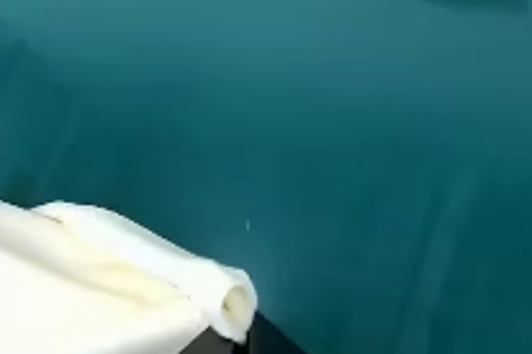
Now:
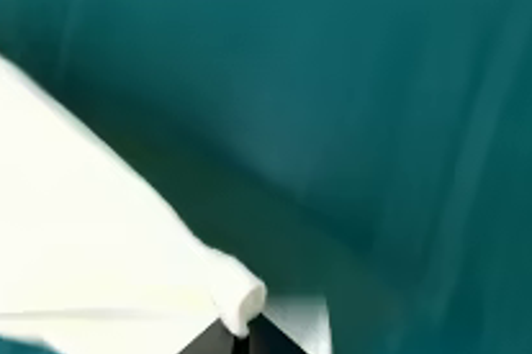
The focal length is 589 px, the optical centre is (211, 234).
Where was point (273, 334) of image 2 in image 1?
on the gripper
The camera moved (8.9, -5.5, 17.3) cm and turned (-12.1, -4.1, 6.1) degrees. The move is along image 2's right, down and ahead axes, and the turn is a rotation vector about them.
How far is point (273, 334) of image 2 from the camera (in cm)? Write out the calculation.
Same point in image 1: it moves with the camera, so can't triangulate
Depth by eye ≈ 14.4 cm
